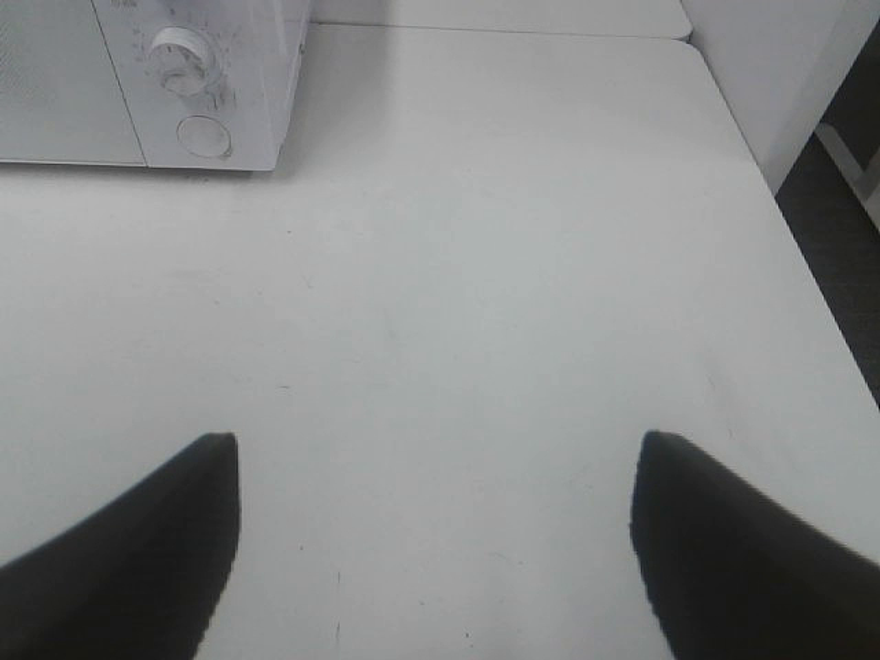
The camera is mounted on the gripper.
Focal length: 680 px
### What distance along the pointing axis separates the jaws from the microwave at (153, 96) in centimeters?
37.9 cm

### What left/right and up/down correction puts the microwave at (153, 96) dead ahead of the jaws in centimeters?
18.1 cm to the left / 3.6 cm up

